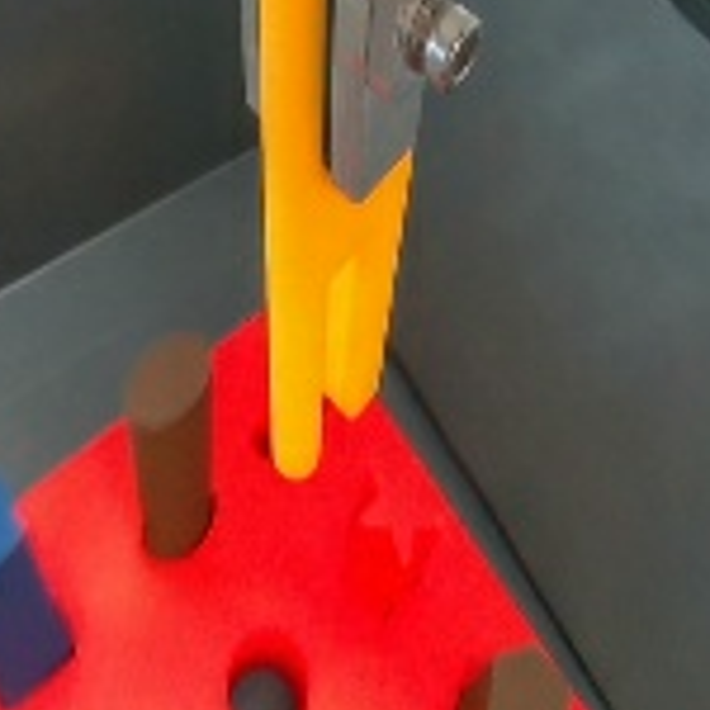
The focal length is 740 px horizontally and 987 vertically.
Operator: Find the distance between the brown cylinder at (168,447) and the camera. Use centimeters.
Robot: Approximately 26.3 cm.
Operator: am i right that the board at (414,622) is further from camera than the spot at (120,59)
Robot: nope
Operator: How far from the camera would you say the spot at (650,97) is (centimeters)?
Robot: The spot at (650,97) sits about 37.6 cm away.
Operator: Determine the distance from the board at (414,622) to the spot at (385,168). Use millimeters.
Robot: 230 mm
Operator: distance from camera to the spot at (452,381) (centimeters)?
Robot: Somewhere near 43.0 cm.
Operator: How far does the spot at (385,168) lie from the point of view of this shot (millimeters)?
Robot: Depth: 147 mm.
